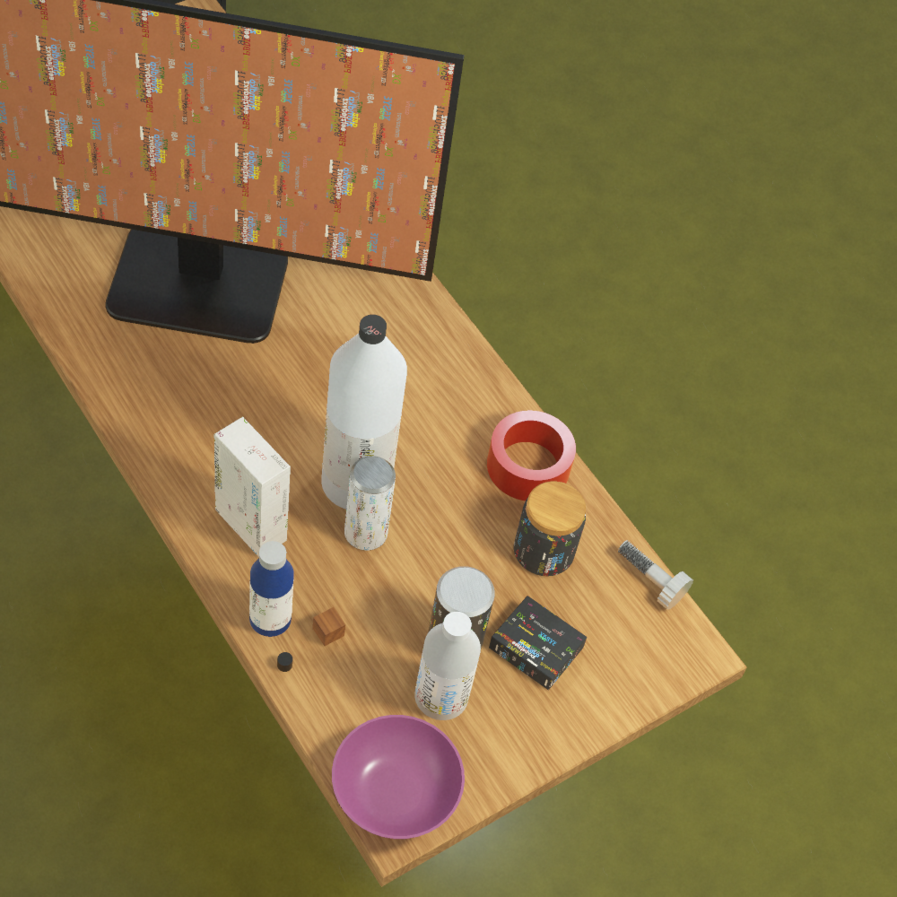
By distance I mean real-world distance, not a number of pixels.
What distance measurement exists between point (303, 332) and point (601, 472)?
39.39 inches

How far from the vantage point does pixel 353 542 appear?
2067mm

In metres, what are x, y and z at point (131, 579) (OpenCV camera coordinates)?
(-0.538, 0.221, 2.894)

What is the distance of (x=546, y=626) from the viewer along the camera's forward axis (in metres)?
2.011

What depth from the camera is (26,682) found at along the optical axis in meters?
2.766

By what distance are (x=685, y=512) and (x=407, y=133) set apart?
1281mm

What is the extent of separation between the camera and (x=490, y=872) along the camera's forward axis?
8.736 feet

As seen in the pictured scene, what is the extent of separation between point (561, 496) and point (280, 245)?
0.503m

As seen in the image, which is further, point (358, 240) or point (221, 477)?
point (358, 240)

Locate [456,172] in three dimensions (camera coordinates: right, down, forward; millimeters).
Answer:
(16, -568, 3516)

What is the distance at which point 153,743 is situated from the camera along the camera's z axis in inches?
107.41

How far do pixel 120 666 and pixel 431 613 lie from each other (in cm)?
99.5

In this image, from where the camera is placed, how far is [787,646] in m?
2.951

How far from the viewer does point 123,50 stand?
6.435 ft

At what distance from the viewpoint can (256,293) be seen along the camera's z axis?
227.8cm

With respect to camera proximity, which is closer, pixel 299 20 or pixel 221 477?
pixel 221 477

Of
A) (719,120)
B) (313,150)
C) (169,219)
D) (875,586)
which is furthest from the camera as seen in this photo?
(719,120)

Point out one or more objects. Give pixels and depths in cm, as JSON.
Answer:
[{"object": "cube", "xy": [328, 626], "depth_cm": 198.2}, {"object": "cap", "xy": [284, 662], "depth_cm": 196.3}]
